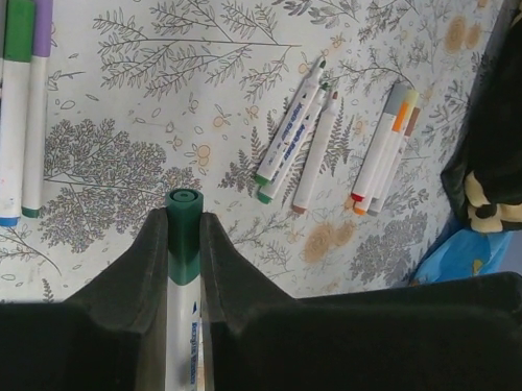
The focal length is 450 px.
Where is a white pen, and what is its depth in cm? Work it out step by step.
Position in the image: (298, 108)
Edges: (260, 184), (323, 60)
Size in the image = sqrt((323 - 260)**2 + (184 - 60)**2) = 139 px
Actual size ~ 11.3 cm
Distance from the camera = focal length * actual size / size in the image = 450 * 11.3 / 139 = 36.6 cm
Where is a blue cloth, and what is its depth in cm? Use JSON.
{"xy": [470, 254], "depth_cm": 59.9}
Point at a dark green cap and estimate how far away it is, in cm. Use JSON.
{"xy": [21, 5], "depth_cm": 21.6}
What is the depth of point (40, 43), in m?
0.23
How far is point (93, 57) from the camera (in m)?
0.26
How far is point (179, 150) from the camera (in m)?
0.32
